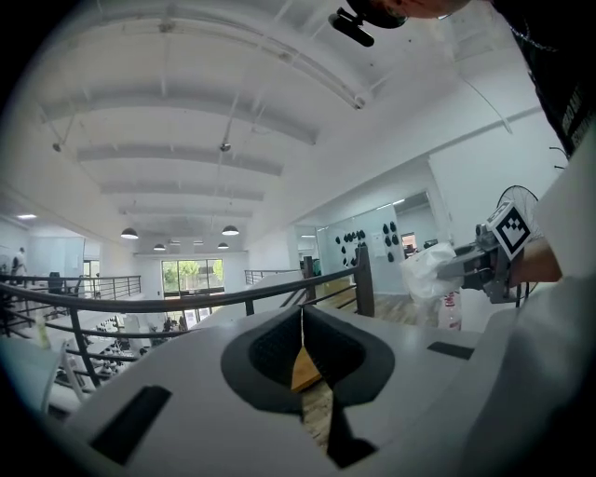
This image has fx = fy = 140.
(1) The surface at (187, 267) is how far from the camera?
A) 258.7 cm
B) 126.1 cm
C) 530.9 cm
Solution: C
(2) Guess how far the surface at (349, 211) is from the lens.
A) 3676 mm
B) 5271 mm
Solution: A
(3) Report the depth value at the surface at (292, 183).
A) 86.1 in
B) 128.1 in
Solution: B
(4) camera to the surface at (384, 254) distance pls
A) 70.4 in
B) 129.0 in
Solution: B
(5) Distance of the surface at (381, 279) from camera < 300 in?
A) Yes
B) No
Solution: A
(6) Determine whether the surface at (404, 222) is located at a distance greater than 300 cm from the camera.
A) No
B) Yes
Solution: B
